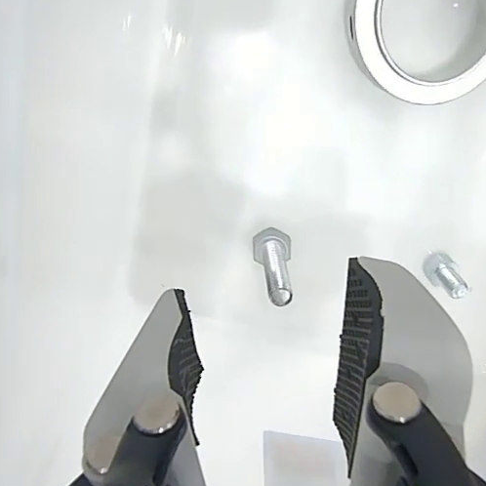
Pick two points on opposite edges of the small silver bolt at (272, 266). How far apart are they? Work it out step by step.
Actual span ≈ 2.8 cm
Endpoints: (271, 227), (274, 303)
Span in the image = √((274 - 271)² + (303 - 227)²) = 76 px
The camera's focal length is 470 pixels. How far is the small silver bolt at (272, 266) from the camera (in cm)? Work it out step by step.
Distance = focal length · actual span / span in the image = 470 · 2.8 / 76 = 17.3 cm
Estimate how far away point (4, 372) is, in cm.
19.7
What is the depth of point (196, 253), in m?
0.18
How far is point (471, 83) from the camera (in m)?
0.14
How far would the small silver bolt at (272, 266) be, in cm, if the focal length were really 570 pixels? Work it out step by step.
Distance = focal length · actual span / span in the image = 570 · 2.8 / 76 = 21.0 cm
